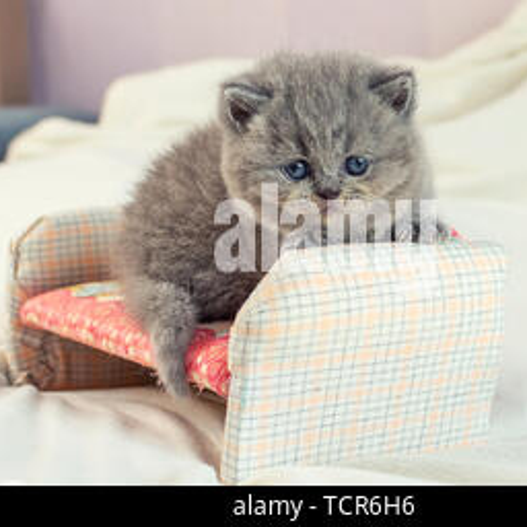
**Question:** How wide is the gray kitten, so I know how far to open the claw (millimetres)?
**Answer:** The width across the gray kitten works out to 102 mm.

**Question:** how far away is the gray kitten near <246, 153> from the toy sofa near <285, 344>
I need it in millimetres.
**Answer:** The real-world distance between the toy sofa near <285, 344> and the gray kitten near <246, 153> is approximately 105 mm.

